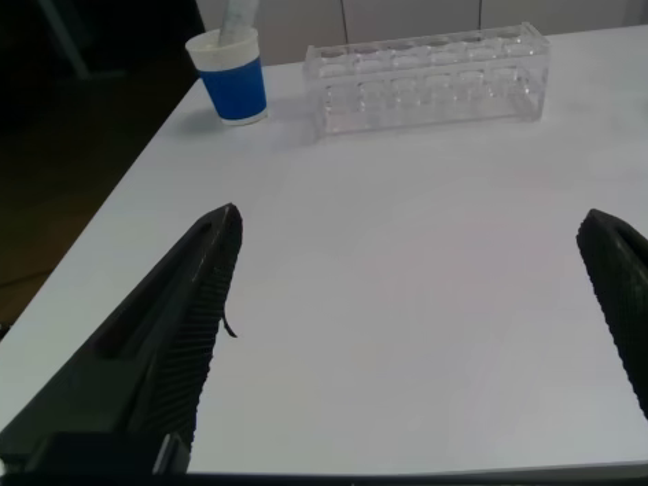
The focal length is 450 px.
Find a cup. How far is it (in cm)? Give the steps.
Pixel: (228, 65)
Endpoints: (222, 47), (232, 123)
Size in pixels = √((232 − 222)² + (123 − 47)²) = 77 px
True size ≈ 8.5 cm
Distance = focal length × true size / size in pixels = 450 × 8.5 / 77 = 49.7 cm
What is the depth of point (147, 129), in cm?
236.9
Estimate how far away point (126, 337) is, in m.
0.079
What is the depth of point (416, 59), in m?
0.437
